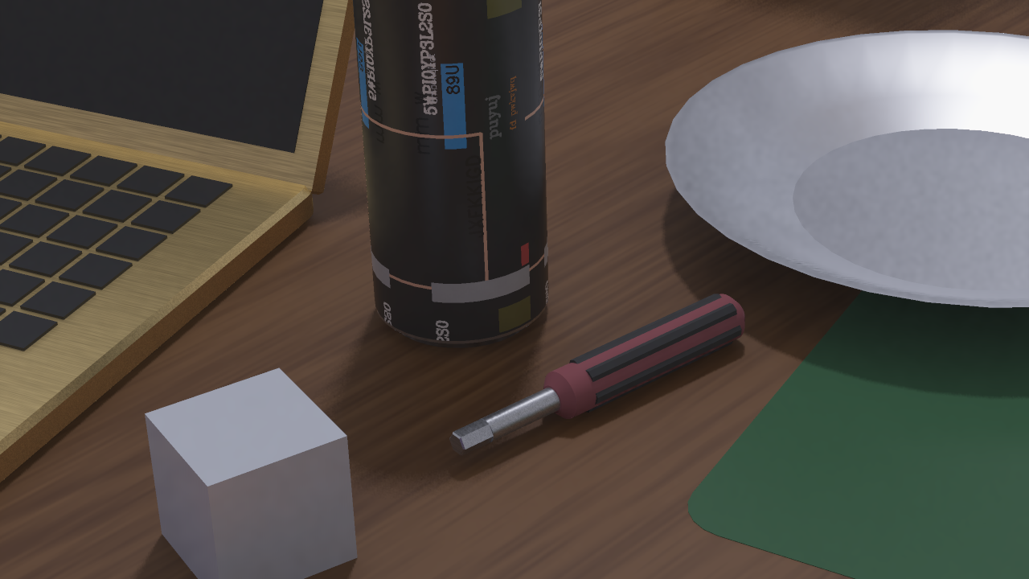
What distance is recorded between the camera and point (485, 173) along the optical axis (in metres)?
0.59

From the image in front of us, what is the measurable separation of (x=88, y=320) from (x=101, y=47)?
0.458 feet

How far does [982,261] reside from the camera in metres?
0.65

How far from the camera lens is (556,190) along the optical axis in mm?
703

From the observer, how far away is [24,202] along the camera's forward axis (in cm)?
68.1

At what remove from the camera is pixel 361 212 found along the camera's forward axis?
69.3 cm

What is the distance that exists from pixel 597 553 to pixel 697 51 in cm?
31.5

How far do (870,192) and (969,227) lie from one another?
1.49 inches

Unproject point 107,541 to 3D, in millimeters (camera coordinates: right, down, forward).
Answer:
(-106, 66, 541)

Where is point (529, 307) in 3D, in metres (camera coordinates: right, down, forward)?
(0.004, 0.005, 0.618)

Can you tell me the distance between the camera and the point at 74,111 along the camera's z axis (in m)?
0.72

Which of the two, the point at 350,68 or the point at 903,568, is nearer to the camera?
the point at 903,568

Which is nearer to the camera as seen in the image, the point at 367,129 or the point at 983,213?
the point at 367,129

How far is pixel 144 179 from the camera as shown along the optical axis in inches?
27.17

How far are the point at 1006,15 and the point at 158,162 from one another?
0.34 metres

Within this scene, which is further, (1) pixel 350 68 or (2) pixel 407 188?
(1) pixel 350 68

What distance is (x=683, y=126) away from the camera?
27.20 inches
